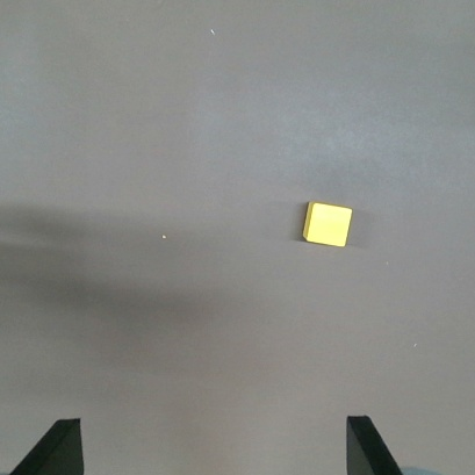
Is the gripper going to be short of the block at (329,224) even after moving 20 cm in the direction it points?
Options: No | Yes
Yes
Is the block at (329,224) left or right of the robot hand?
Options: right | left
right
